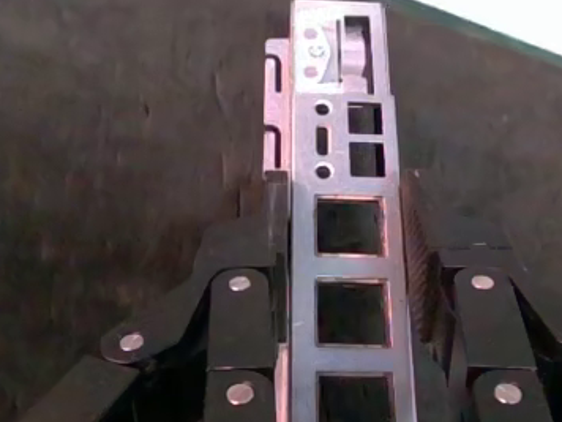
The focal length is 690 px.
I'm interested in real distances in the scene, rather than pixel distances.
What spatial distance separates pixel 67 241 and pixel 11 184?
2.0 centimetres

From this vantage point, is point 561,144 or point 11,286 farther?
point 561,144

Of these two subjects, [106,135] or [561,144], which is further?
[561,144]

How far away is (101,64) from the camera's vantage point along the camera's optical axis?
0.200 m

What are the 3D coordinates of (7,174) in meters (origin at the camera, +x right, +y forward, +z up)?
(-0.070, 0.177, 0.009)

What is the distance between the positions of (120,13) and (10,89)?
43 millimetres

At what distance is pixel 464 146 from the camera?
257 millimetres

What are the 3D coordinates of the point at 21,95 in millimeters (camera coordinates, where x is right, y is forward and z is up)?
(-70, 186, 31)

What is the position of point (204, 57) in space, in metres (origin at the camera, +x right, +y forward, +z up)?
(-0.024, 0.218, 0.049)

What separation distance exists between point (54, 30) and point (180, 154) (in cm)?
5.0

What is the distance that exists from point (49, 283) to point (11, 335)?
1.5 centimetres

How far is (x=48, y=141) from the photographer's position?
7.29 inches

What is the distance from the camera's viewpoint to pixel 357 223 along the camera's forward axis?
0.575 feet

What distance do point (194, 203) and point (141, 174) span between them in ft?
0.056

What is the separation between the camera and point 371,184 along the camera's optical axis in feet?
0.562

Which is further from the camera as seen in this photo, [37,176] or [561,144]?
[561,144]

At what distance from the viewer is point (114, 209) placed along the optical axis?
0.187 m

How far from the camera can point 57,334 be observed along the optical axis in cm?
16.9

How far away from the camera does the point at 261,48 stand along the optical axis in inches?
9.05

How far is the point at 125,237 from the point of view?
18.6cm

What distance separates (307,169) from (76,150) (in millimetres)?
64
